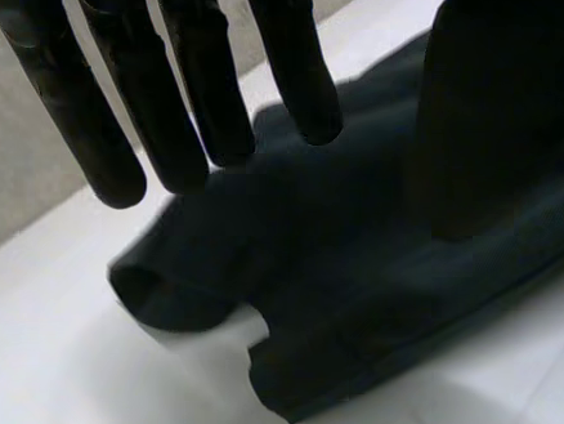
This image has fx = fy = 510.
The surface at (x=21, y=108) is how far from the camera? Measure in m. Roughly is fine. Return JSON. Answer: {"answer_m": 0.54}
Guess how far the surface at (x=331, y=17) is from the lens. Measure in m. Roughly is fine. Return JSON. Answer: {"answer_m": 0.76}
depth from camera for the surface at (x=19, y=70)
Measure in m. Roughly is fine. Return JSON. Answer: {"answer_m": 0.53}
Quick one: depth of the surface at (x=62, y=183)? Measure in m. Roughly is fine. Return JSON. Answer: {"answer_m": 0.57}
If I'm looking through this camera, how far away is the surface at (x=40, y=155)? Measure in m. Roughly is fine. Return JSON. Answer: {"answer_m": 0.55}
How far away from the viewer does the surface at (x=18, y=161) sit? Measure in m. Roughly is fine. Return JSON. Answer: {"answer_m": 0.54}
